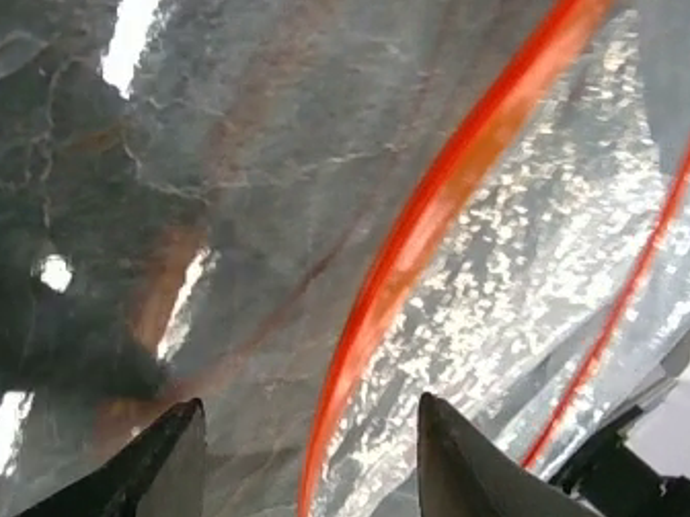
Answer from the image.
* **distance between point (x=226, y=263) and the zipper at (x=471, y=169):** 6.5 cm
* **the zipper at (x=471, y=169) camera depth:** 17.5 cm
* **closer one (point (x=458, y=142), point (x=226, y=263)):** point (x=226, y=263)
